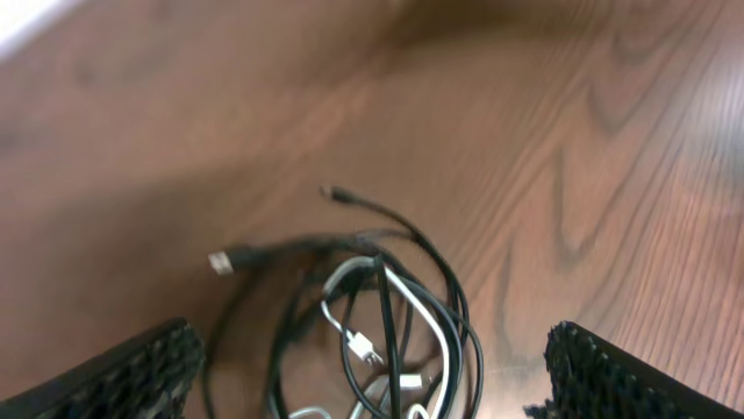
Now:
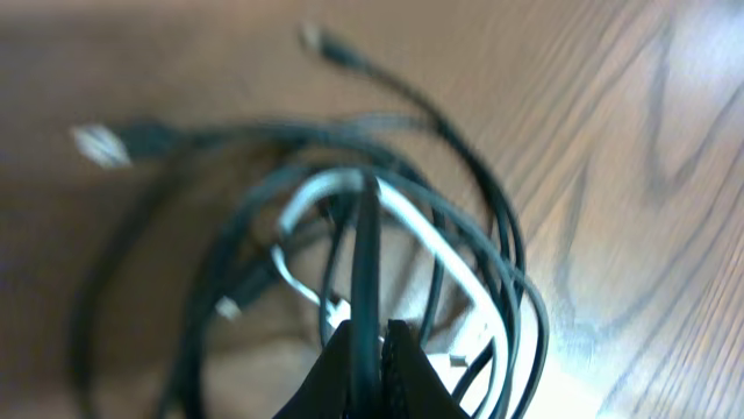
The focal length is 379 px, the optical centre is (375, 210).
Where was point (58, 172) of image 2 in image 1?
[198, 276]
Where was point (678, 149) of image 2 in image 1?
[578, 231]
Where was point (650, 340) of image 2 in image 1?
hidden
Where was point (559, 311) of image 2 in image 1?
[498, 348]
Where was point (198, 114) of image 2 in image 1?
[268, 239]
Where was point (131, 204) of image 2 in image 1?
[233, 291]
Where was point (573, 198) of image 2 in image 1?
[502, 270]
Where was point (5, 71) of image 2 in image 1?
[177, 227]
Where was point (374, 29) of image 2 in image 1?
[365, 181]
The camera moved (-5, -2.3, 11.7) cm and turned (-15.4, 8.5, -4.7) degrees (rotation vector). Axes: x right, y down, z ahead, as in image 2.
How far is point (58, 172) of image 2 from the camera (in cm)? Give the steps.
Match in image 1: (198, 276)
Lens distortion: small
Corrected for the turn = (198, 276) rotated by (15.4, -8.5, 4.7) degrees = (124, 156)
Disparity in x = 124 - 58 = 66 px
Pixels from centre = 124 - 375 = -251 px
Depth = (focal length * move right - pixels from centre * move ahead) / disparity = (379 * (-5) - (-251) * 11.7) / 66 = (-1895 - (-2936.7)) / 66 = 1041.7 / 66 = 15.8 cm
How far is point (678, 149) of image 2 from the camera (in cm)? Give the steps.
Match in image 1: (578, 231)
Lens distortion: small
Corrected for the turn = (578, 231) rotated by (15.4, -8.5, 4.7) degrees = (515, 144)
Disparity in x = 515 - 678 = -163 px
Pixels from centre = 515 - 375 = 140 px
Depth = (focal length * move right - pixels from centre * move ahead) / disparity = (379 * (-5) - 140 * 11.7) / (-163) = (-1895 - 1638) / (-163) = -3533 / (-163) = 21.7 cm
